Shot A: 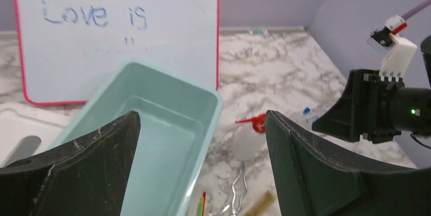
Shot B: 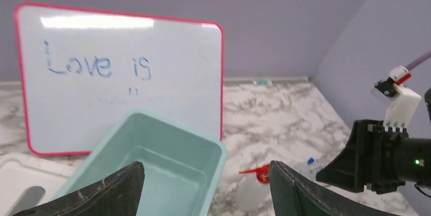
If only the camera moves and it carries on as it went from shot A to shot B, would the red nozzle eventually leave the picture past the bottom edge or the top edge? the bottom edge
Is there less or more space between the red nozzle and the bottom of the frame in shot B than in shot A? less
